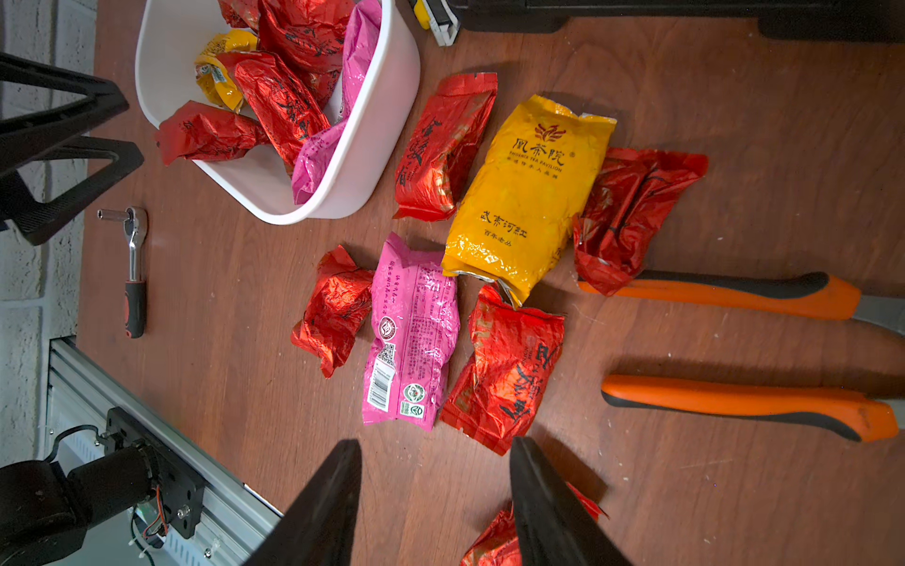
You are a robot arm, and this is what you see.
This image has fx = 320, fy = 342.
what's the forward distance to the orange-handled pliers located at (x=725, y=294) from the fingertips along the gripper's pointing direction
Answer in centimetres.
7.0
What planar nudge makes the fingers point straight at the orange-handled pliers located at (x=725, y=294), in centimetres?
right by 13.5; up by 1.4
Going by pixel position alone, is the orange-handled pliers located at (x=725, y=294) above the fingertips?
yes
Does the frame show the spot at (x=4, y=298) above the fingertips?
yes
